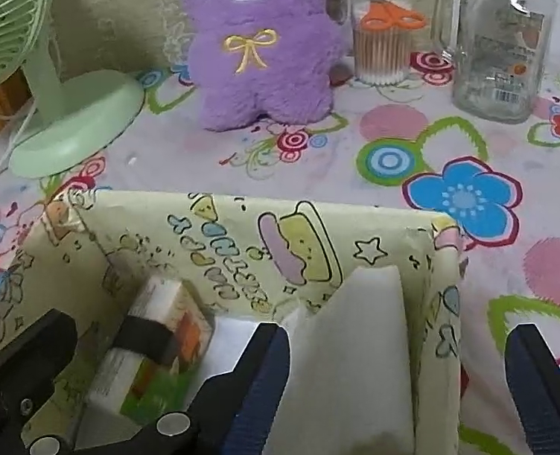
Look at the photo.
farthest of the spot at pixel (363, 118) and the spot at pixel (56, 430): the spot at pixel (363, 118)
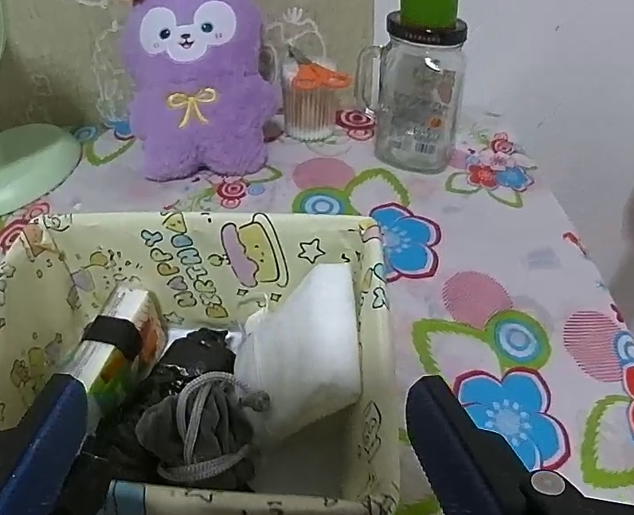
farthest of the spot at pixel (546, 91) and the spot at pixel (518, 413): the spot at pixel (546, 91)
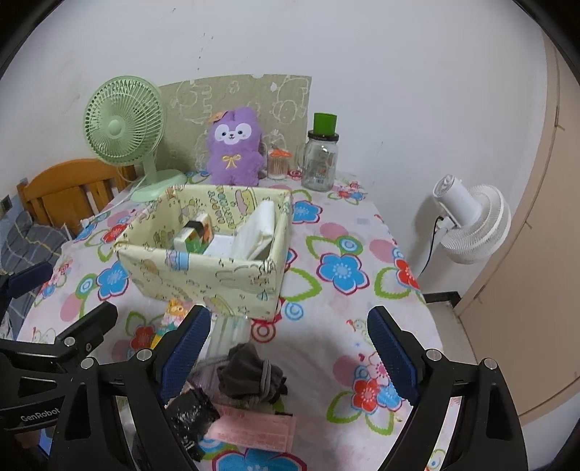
farthest of the spot at pixel (335, 72) and the spot at pixel (266, 294): the spot at pixel (335, 72)
